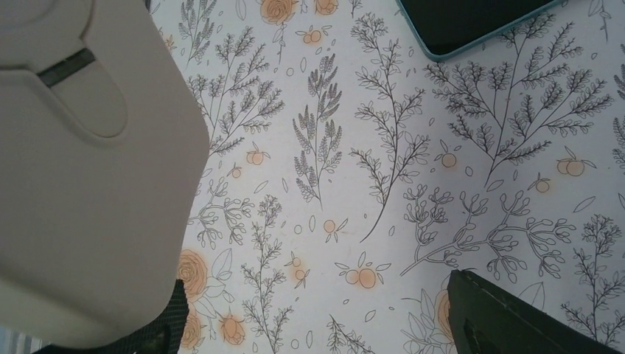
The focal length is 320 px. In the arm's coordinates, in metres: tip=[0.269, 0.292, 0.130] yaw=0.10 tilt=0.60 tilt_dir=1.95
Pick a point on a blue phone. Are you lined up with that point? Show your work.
Blue phone: at (452, 23)
Spot straight below the gripper: (356, 252)
Offset right in the image ≈ 0.067 m
Offset up in the image ≈ 0.146 m
Image right, in the arm's axes = (cos(yaw), sin(yaw)) = (cos(0.10), sin(0.10)) = (0.995, 0.100)
Image up, in the arm's axes = (-sin(yaw), cos(yaw)) = (-0.100, 0.995)
Move = offset right × image right + offset up × image up = 0.067 × (0.995, 0.100) + 0.146 × (-0.100, 0.995) = (0.052, 0.152) m
Goal = tip + move = (0.269, 0.292) + (0.052, 0.152) = (0.321, 0.444) m
Distance to move = √(0.052² + 0.152²) = 0.161 m
Lined up (within 0.02 m)? 0.161 ≥ 0.02, so no
